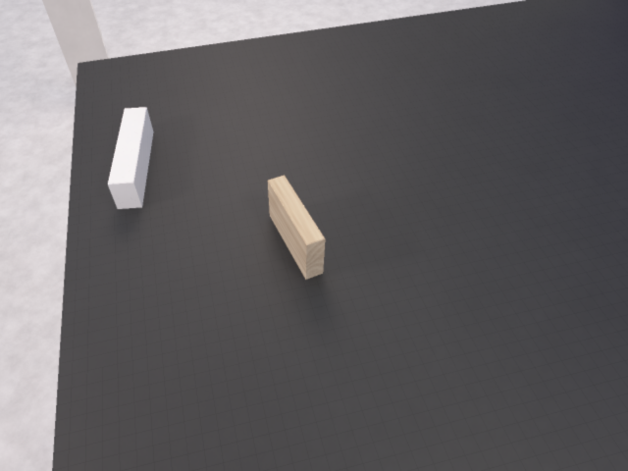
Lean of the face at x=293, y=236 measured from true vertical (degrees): 0
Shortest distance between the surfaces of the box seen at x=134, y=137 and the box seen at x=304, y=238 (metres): 0.140
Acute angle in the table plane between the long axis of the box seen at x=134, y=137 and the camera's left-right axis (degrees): 83
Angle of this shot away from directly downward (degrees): 41
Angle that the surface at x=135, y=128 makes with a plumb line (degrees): 90
